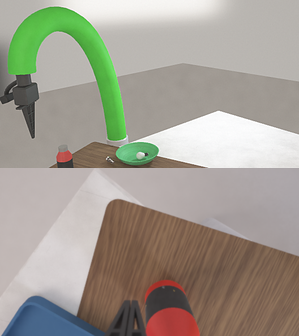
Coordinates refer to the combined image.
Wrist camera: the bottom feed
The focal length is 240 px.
which one closer to camera, the tray at 48,329 or the bottle at 170,318?
a: the bottle
b: the tray
a: the bottle
what depth is the spot at 44,204 at
a: 112.4 inches
b: 185.5 inches
c: 68.0 inches
d: 41.2 inches
d: 41.2 inches
Would you say the spot at 19,237 is behind the spot at 44,285, depth-wise, from the camera's view?
a: No
b: Yes
b: Yes
The spot at 293,171 — depth?
a: 41.0 inches
b: 21.1 inches
c: 154.8 inches
d: 79.7 inches
a: 41.0 inches
The spot at 195,330 — depth?
a: 8.8 inches
b: 36.7 inches
c: 74.9 inches
d: 18.0 inches
a: 8.8 inches
How far away from the viewer does the spot at 152,269 sit?
a: 11.4 inches
b: 6.9 inches
c: 30.7 inches
d: 18.7 inches
a: 11.4 inches
